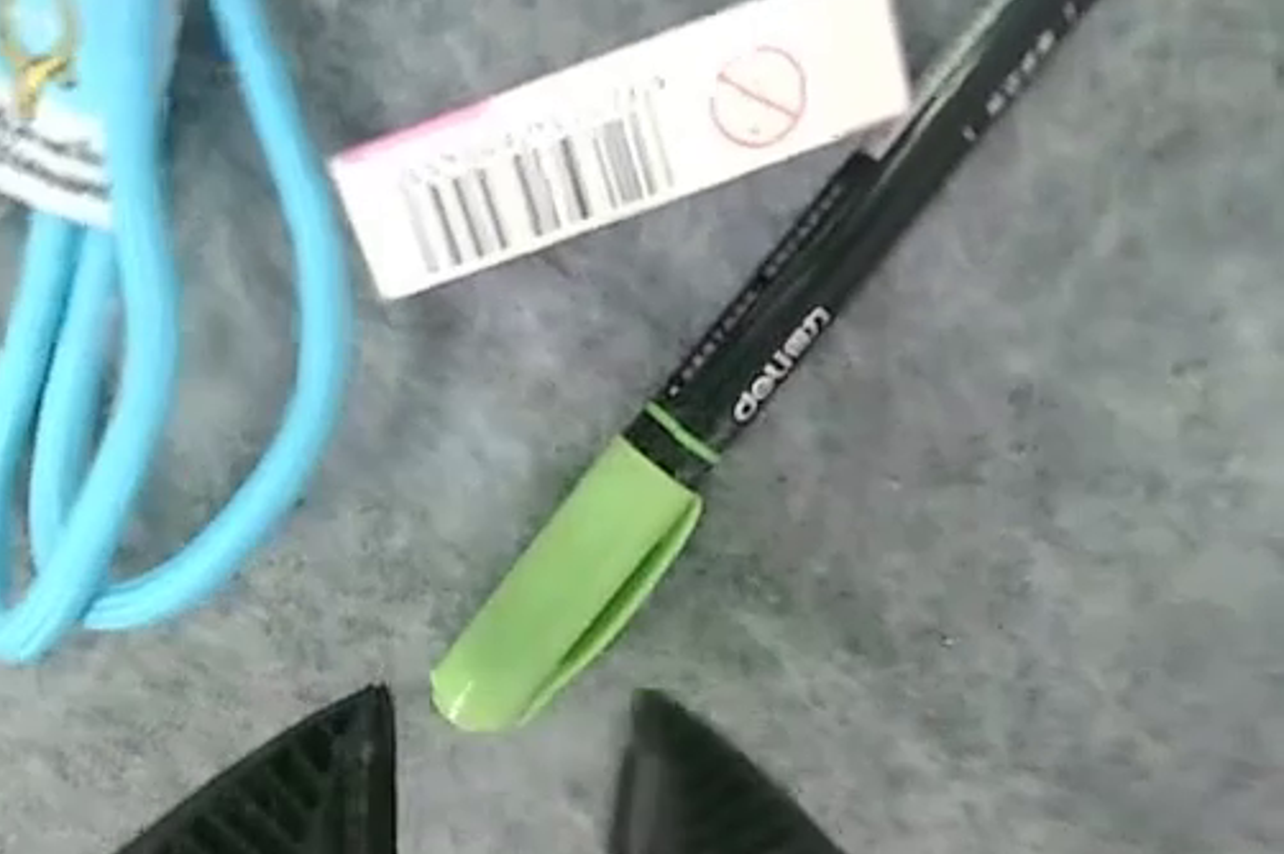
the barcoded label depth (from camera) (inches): 5
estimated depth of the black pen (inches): 5
